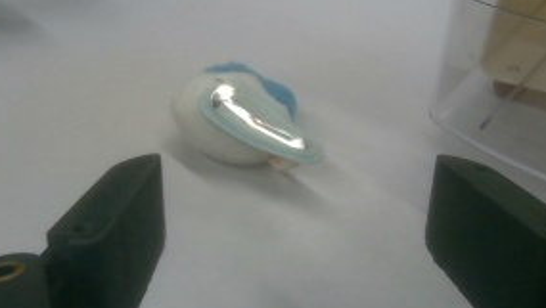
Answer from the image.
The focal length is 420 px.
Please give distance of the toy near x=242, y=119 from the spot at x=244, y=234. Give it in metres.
I'd say 0.053 m.

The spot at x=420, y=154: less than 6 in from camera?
No

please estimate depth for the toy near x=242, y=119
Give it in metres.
0.195 m, roughly.

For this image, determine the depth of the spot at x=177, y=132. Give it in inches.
Looks like 9.4 in.

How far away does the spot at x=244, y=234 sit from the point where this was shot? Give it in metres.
About 0.187 m from the camera.

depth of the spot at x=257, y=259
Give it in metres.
Depth: 0.177 m.

